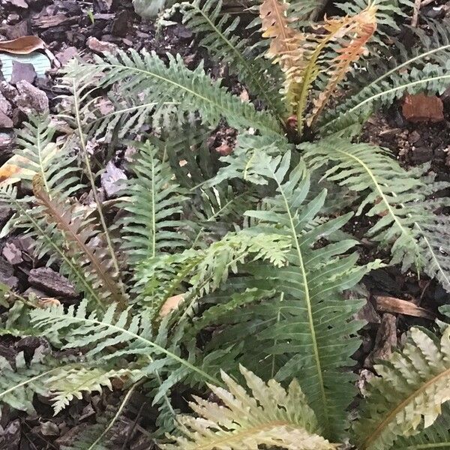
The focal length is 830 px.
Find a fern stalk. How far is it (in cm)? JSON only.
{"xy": [94, 187], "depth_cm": 103.7}
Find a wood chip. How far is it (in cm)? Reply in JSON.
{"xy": [402, 307], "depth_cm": 101.4}
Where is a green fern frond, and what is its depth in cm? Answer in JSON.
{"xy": [302, 298], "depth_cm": 84.5}
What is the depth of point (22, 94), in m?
1.162
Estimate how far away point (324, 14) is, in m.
1.166
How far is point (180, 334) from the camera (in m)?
0.885
